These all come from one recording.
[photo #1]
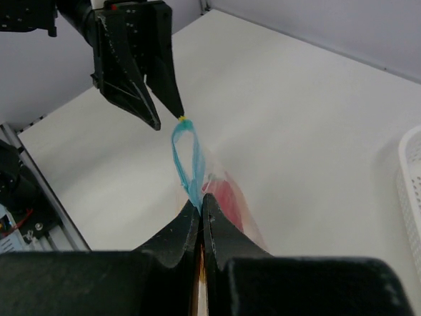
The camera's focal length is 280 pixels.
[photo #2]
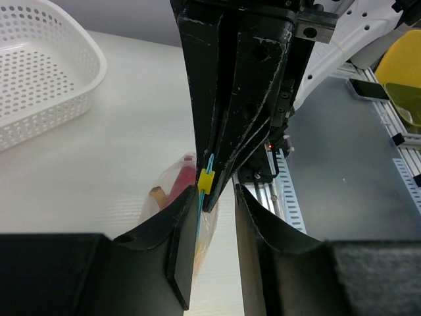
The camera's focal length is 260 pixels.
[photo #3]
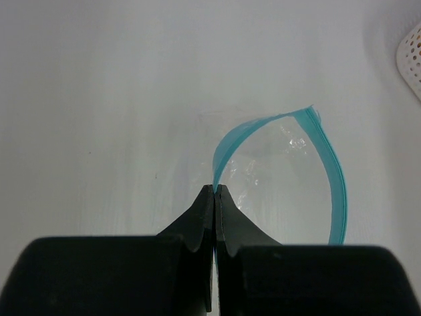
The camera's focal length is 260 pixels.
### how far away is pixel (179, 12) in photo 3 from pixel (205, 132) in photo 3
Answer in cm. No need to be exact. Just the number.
18

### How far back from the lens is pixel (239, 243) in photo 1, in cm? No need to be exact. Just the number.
8

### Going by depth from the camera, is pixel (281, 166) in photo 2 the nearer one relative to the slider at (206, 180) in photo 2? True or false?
false

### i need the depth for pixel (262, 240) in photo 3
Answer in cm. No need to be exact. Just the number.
3

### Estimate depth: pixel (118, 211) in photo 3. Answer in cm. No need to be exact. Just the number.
32

